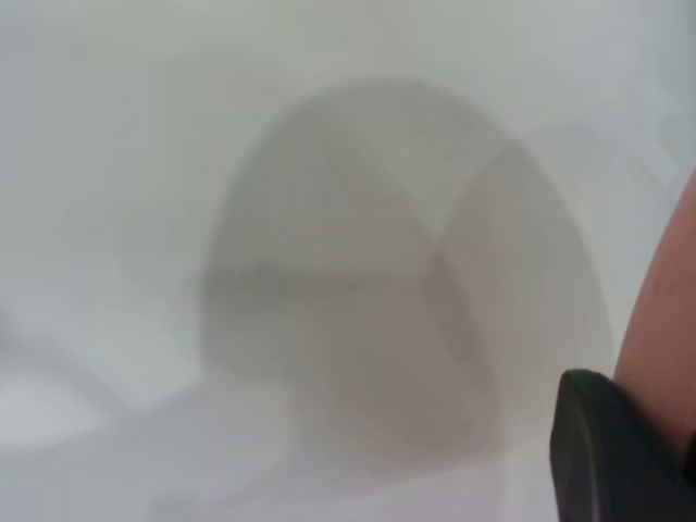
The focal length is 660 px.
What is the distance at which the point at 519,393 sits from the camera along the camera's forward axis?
0.828 ft

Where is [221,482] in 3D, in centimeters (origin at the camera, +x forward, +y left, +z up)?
(17.1, 3.4, -5.5)

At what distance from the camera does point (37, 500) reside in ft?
0.476

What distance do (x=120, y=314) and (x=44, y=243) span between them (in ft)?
0.077

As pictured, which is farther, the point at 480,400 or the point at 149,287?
the point at 480,400

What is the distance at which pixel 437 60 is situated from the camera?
9.75 inches

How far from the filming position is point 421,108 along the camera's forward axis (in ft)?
0.780

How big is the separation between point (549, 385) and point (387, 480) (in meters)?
0.091

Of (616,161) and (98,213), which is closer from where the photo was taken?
(98,213)

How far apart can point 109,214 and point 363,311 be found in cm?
8.2

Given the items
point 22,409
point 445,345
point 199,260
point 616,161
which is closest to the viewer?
point 22,409

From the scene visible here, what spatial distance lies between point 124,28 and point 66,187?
0.044 m

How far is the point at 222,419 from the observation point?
0.569 ft

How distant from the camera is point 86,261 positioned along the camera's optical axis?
15.6 centimetres

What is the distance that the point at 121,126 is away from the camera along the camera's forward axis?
16.5cm

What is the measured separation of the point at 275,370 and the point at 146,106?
78 millimetres

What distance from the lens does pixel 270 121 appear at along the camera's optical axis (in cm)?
19.3

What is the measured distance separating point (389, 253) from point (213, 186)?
0.214 feet

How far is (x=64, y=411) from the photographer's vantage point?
15.0cm

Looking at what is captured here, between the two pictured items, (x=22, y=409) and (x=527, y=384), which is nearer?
(x=22, y=409)

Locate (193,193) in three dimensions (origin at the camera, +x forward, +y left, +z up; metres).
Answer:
(0.175, 0.042, 0.020)

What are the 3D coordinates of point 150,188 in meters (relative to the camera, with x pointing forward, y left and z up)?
(0.168, 0.051, 0.020)

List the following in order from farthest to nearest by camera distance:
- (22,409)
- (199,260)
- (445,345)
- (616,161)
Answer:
(616,161) > (445,345) > (199,260) > (22,409)
